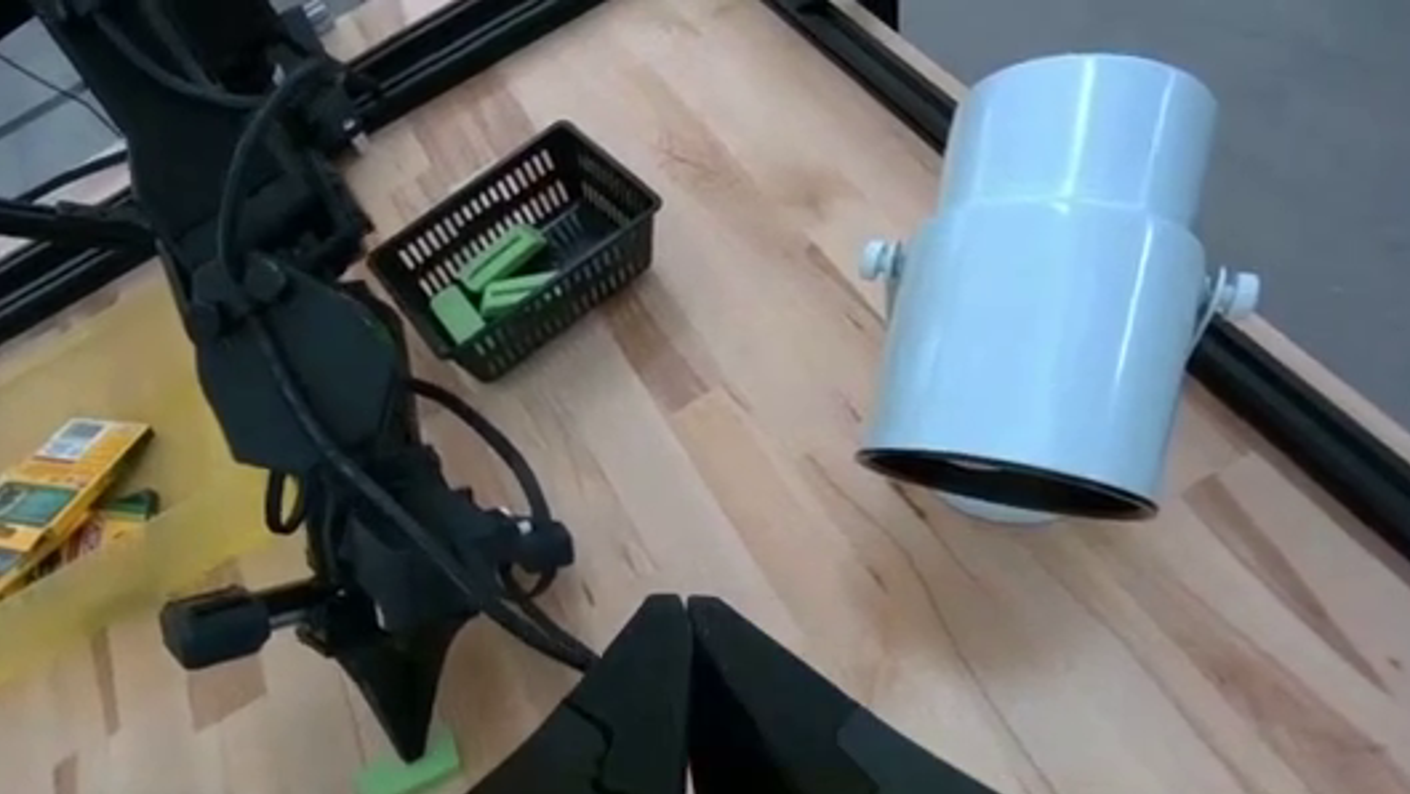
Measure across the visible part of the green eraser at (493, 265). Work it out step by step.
True span ≈ 5.9 cm
Edges: (468, 286), (538, 229)
Span in the image = √((538 - 468)² + (286 - 229)²) = 90 px
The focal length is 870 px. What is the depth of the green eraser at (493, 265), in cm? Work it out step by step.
Depth = focal length × true span / span in the image = 870 × 5.9 / 90 = 57.0 cm
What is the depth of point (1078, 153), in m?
0.288
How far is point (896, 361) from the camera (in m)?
0.314
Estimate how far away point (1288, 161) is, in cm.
145.5
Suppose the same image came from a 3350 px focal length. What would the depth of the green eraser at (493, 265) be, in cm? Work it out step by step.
Depth = focal length × true span / span in the image = 3350 × 5.9 / 90 = 219.6 cm
